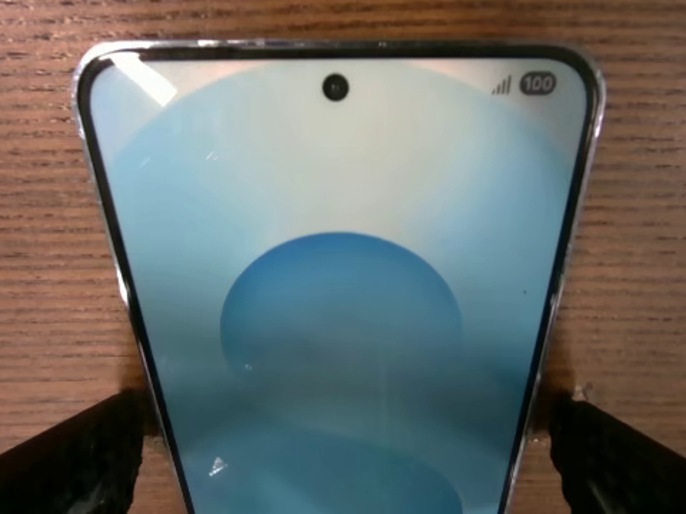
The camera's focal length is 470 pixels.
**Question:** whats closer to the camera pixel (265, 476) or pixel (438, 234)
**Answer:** pixel (438, 234)

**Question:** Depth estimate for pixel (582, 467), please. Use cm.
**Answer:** 8.7

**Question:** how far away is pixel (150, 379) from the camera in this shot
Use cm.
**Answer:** 8.7

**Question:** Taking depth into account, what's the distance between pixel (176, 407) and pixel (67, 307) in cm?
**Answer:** 2.8

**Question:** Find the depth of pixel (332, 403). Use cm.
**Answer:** 8.8

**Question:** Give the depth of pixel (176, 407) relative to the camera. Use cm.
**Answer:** 8.9

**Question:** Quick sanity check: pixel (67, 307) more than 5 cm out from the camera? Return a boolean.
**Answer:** true

